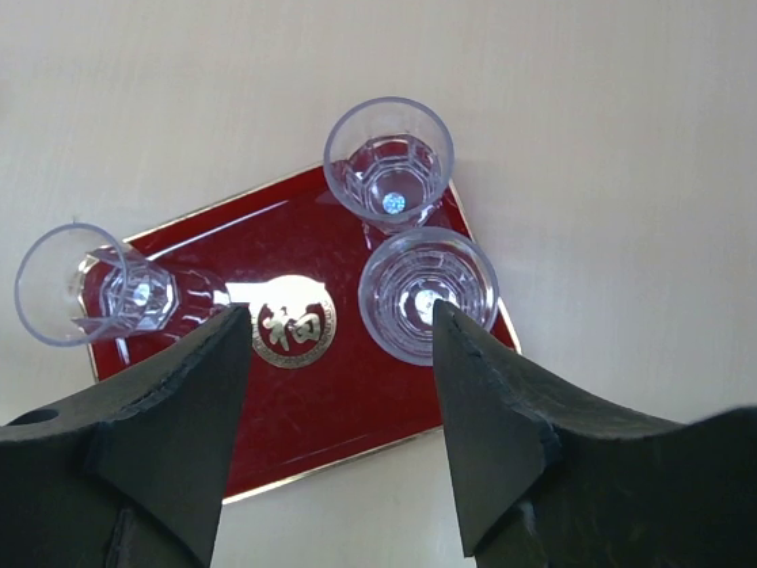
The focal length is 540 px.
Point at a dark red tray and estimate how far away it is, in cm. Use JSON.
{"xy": [349, 399], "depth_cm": 31.0}
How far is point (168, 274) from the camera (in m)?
0.34
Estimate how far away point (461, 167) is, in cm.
33.0
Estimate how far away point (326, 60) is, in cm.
35.7
